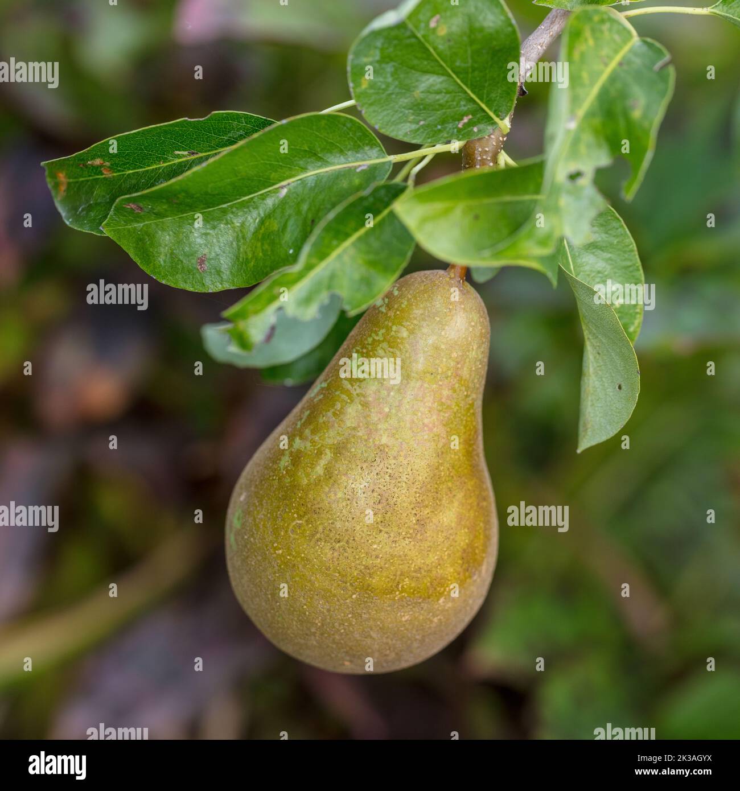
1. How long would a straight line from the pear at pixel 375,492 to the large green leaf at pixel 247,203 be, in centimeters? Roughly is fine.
approx 8 cm
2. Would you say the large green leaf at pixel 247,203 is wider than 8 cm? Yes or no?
no
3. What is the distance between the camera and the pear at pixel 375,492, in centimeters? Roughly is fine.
It's about 32 cm away.
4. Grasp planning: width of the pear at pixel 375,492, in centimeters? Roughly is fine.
7 cm or so.
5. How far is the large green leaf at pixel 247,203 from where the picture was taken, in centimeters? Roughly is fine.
It's roughly 32 cm from the lens.
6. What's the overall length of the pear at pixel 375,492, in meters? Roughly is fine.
Maybe 0.11 m.
